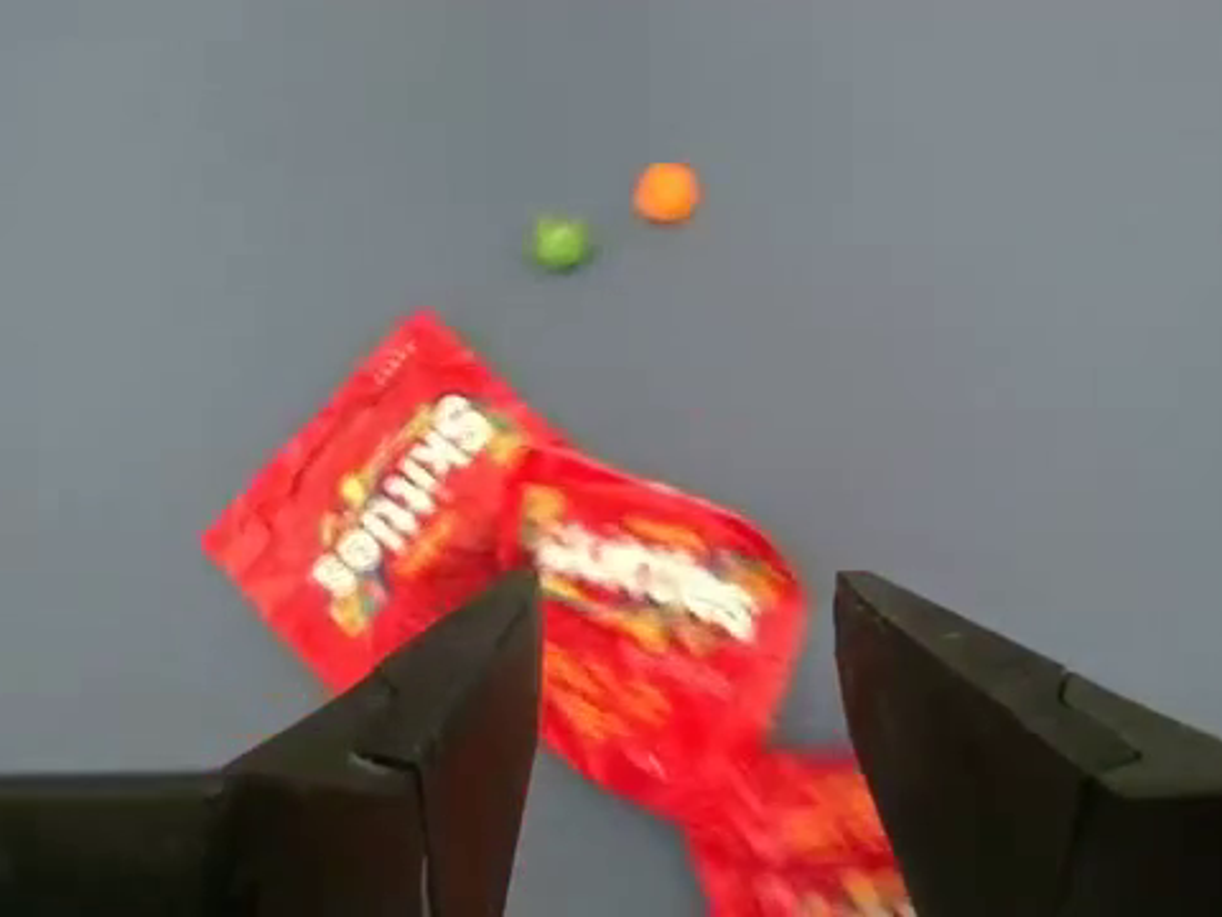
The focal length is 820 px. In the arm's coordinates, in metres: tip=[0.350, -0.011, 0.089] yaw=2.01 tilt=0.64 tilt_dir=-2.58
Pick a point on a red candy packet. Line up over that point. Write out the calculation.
Red candy packet: pixel (350, 543)
Going straight down, the gripper lands at: (693, 638)
Offset right in the image ~ -0.083 m
Offset up in the image ~ 0.023 m
Image right, in the arm's axes = (cos(yaw), sin(yaw)) = (cos(2.01), sin(2.01)) = (-0.425, 0.905)
Image up, in the arm's axes = (-sin(yaw), cos(yaw)) = (-0.905, -0.425)
Move = offset right * image right + offset up * image up = -0.083 * (-0.425, 0.905) + 0.023 * (-0.905, -0.425) = (0.014, -0.085) m
Goal = tip + move = (0.350, -0.011) + (0.014, -0.085) = (0.364, -0.096) m
Length of the move = sqrt(0.014**2 + (-0.085)**2) = 0.086 m
Lined up before moving (within 0.02 m)? 0.086 >= 0.02, so no
